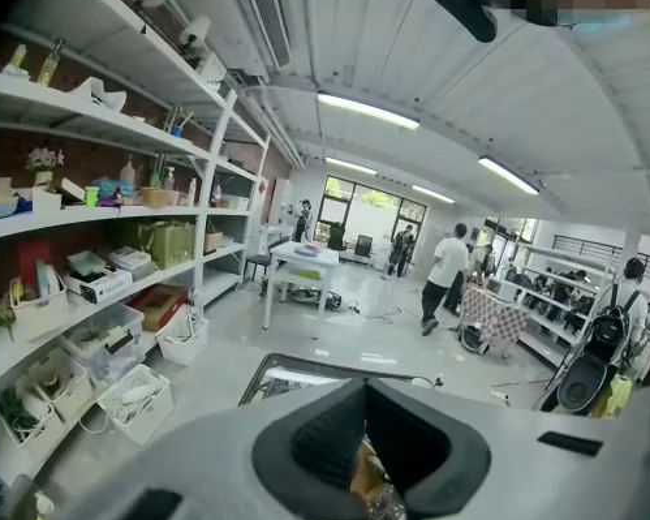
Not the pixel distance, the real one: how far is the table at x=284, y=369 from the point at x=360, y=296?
Approx. 2.8 m.
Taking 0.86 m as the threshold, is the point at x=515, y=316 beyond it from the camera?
Yes.
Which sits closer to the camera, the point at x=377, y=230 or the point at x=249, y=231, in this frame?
The point at x=249, y=231.
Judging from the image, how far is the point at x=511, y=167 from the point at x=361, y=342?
Approx. 3.4 m.
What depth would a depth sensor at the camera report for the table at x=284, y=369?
Approx. 0.6 m.
